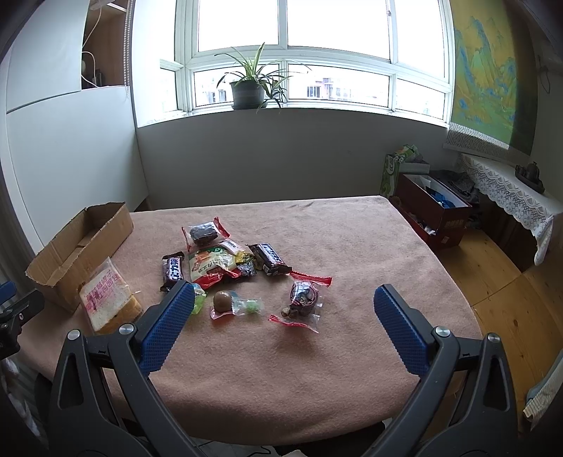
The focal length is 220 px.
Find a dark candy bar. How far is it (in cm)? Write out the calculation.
Location: (268, 259)
Edge pixels: (258, 268), (275, 252)
Size in pixels = sqrt((275 - 258)^2 + (268 - 252)^2) = 23 px
Physical size ≈ 3.4 cm
Depth = focal length * physical size / size in pixels = 220 * 3.4 / 23 = 32.5 cm
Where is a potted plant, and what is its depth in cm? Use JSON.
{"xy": [263, 83], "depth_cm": 60.8}
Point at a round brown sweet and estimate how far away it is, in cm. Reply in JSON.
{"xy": [221, 298], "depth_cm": 24.6}
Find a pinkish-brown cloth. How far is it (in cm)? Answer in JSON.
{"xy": [245, 380], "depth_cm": 17.2}
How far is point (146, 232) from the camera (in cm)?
39.5
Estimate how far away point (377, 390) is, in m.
0.152
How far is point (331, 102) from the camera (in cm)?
142.1
